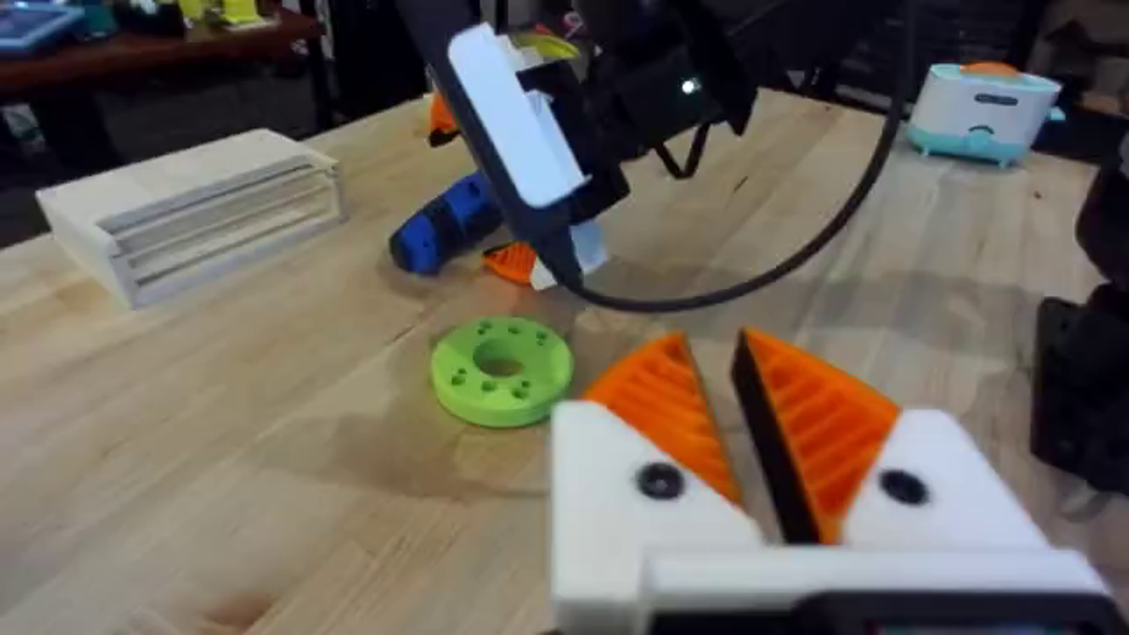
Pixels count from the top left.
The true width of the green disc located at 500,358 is 8 centimetres.
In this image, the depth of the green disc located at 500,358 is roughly 42 centimetres.
